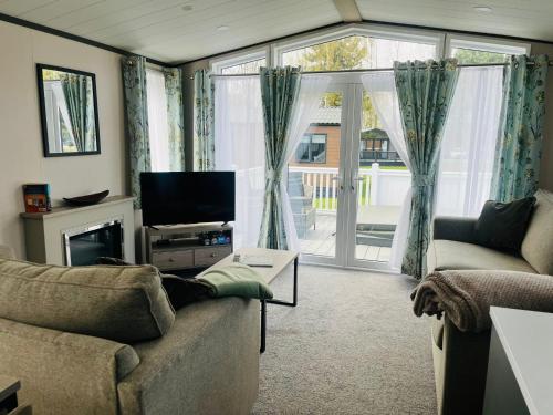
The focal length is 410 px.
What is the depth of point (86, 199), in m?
3.52
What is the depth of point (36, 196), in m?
3.08
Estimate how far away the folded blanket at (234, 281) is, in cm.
183.4
